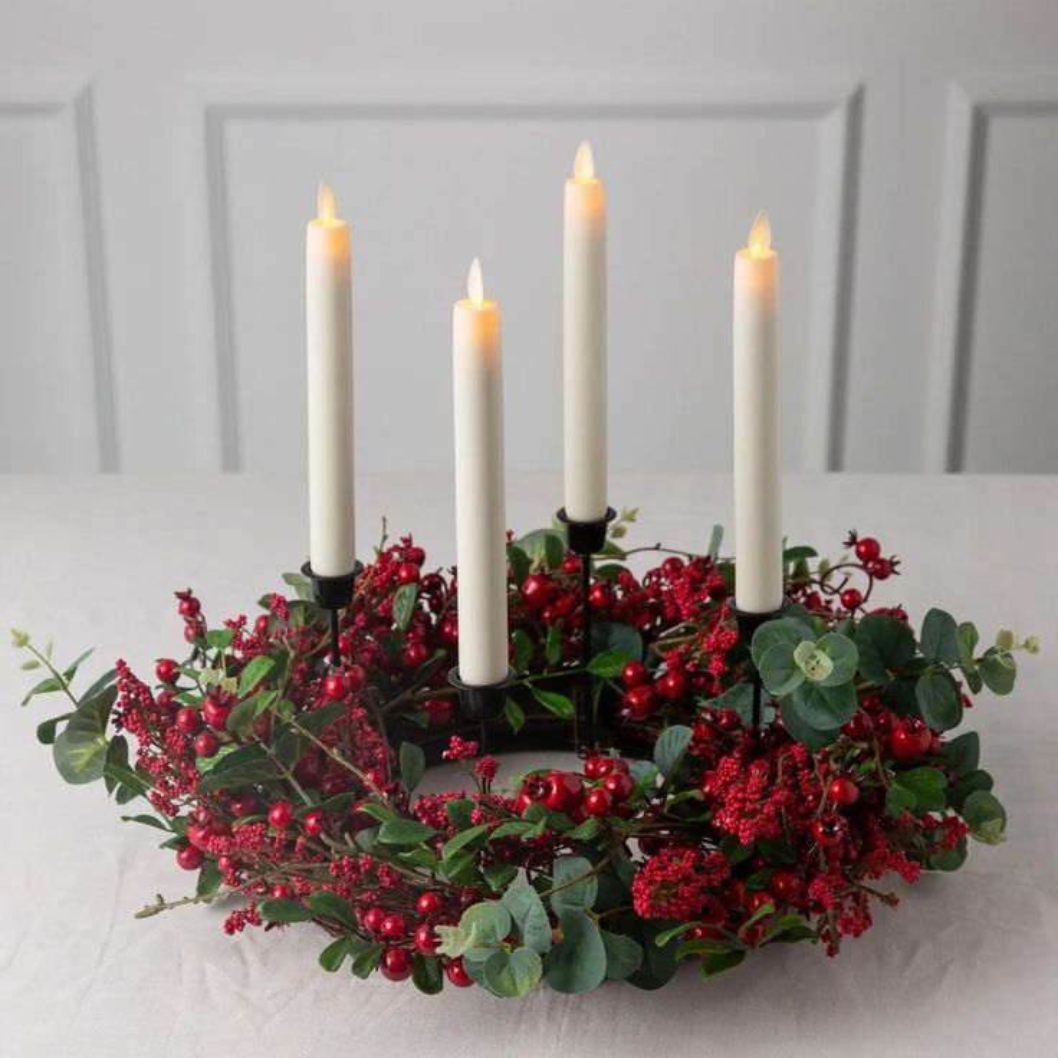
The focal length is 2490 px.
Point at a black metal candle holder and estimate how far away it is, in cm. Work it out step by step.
Location: (585, 548)
Opposite edges: (585, 522), (588, 741)
Size in pixels = √((588 - 585)² + (741 - 522)²) = 219 px
Actual size ≈ 12.8 cm
Depth = focal length · actual size / size in pixels = 2490 · 12.8 / 219 = 145.5 cm
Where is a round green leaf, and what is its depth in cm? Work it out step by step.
Location: (577, 956)
Opposite edges: (569, 994), (584, 913)
Size in pixels = √((584 - 569)² + (994 - 913)²) = 82 px
Actual size ≈ 4.0 cm
Depth = focal length · actual size / size in pixels = 2490 · 4.0 / 82 = 121.5 cm
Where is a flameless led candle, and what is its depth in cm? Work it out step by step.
Location: (480, 488)
Opposite edges: (475, 258), (483, 686)
Size in pixels = √((483 - 475)² + (686 - 258)²) = 428 px
Actual size ≈ 21.8 cm
Depth = focal length · actual size / size in pixels = 2490 · 21.8 / 428 = 126.8 cm
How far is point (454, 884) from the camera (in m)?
1.26
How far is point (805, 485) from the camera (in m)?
2.10
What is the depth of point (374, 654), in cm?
150.3
